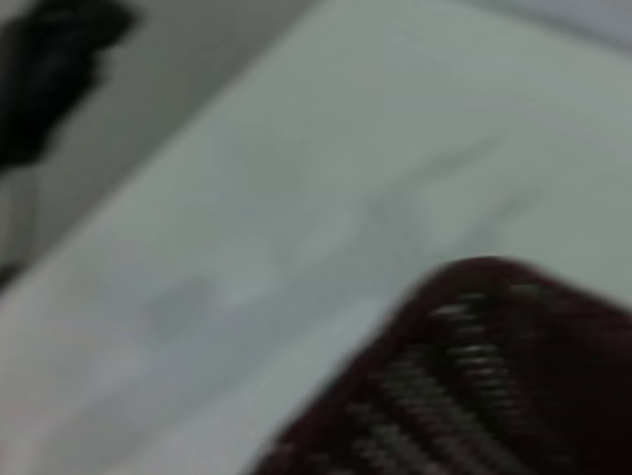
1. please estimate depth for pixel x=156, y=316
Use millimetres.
572 mm
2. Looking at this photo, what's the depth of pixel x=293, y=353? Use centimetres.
50.2 cm
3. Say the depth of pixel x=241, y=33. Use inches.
33.3 in
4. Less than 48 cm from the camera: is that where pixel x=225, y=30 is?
no
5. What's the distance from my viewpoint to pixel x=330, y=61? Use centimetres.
63.5 cm
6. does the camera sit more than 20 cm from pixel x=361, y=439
yes
